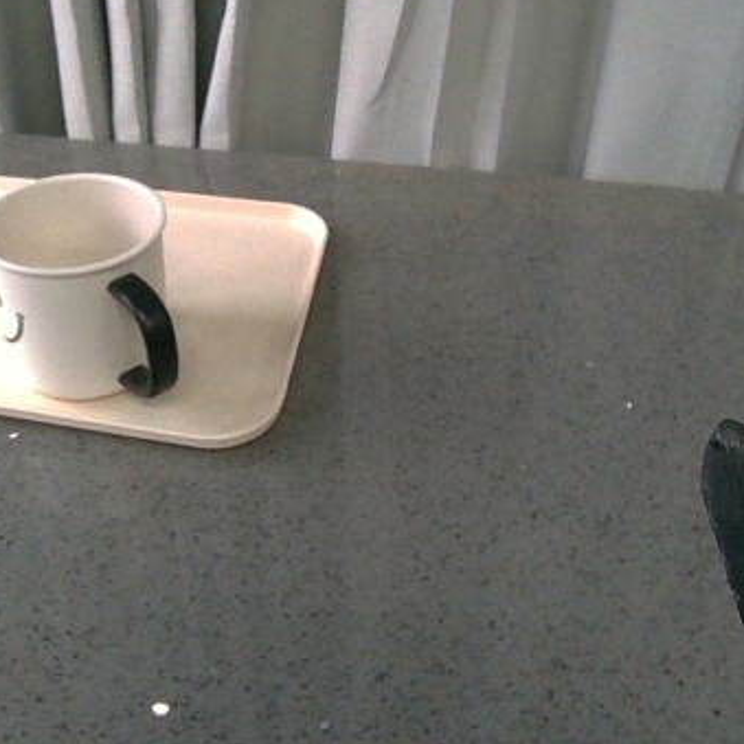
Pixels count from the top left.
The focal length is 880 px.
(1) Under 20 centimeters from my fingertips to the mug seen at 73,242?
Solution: no
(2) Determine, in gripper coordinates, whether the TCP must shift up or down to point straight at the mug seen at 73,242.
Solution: down
